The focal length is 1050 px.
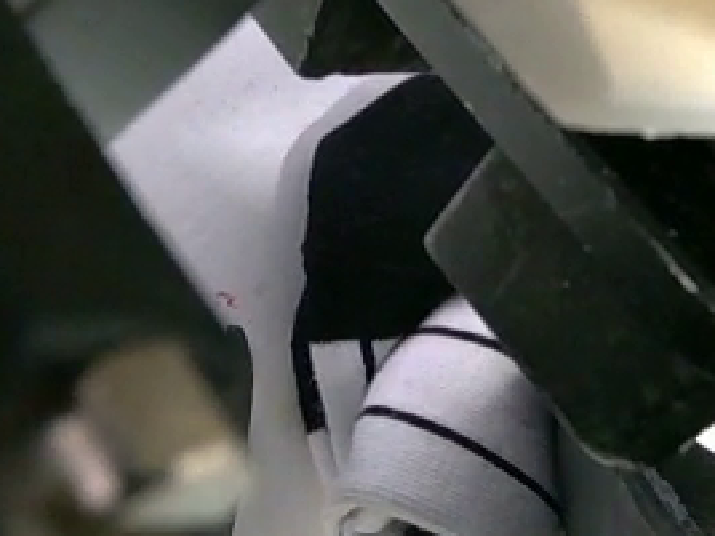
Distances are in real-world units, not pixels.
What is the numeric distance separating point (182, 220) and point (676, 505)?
90mm

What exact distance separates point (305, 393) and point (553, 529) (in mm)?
43

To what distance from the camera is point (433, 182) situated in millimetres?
163

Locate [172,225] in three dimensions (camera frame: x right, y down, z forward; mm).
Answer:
(-26, -6, 153)

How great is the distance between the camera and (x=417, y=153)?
0.539 feet

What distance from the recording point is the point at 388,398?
14.6cm

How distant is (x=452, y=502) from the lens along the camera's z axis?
0.443ft

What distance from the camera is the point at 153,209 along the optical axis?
0.497ft

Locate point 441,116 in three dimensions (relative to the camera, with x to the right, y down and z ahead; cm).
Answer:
(1.4, -2.4, 16.7)

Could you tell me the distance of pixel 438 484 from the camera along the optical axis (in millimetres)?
136

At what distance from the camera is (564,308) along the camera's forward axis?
0.06 m

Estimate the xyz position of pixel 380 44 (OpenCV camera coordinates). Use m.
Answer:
(0.002, -0.018, 0.085)

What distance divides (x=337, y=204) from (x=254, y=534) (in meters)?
0.05

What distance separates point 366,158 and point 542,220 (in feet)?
0.34

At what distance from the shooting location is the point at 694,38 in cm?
3.8

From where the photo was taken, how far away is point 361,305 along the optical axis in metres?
0.16

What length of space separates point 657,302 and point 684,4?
0.073 ft
